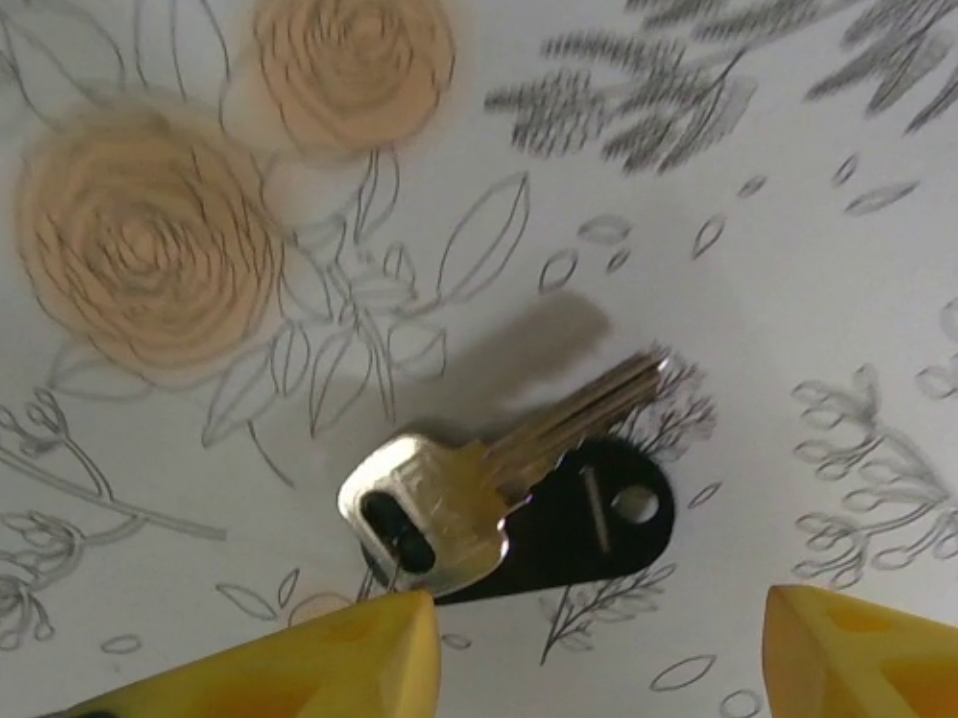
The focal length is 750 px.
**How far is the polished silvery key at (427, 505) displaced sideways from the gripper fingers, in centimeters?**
left: 2.6

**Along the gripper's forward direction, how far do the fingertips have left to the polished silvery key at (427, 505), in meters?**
0.021

